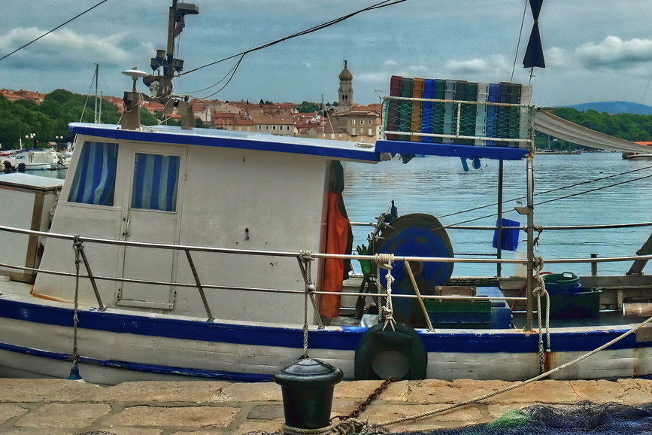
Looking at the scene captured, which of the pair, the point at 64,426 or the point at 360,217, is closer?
the point at 64,426

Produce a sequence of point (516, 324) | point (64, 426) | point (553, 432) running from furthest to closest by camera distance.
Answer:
point (516, 324) > point (64, 426) > point (553, 432)

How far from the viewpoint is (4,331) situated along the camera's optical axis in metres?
7.86

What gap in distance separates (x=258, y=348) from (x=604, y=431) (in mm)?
3481

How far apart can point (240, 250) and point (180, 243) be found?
1383 millimetres

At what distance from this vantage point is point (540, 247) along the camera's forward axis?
23132mm

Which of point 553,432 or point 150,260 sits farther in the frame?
point 150,260

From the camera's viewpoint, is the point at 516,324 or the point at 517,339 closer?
the point at 517,339

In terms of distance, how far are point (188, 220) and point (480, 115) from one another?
10.2 ft

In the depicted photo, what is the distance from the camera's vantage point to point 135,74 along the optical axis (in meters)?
8.42

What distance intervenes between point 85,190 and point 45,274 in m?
0.93

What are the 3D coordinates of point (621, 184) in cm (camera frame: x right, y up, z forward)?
(406, 45, 1045)

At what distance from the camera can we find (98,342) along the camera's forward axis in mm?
7610

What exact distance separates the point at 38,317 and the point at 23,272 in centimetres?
143

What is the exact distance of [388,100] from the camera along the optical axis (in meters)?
7.29

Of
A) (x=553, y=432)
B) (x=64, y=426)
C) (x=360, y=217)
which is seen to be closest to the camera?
(x=553, y=432)

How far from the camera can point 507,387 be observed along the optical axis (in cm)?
609

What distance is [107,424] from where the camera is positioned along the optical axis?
5.58 meters

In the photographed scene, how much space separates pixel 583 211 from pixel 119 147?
31.0m

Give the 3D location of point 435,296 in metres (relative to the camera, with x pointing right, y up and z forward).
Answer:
(1.10, -0.78, 7.93)

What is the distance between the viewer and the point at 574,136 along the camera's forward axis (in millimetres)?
7512

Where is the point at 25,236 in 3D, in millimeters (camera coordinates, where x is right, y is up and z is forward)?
(-3225, -183, 8928)

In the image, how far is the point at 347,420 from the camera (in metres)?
5.12
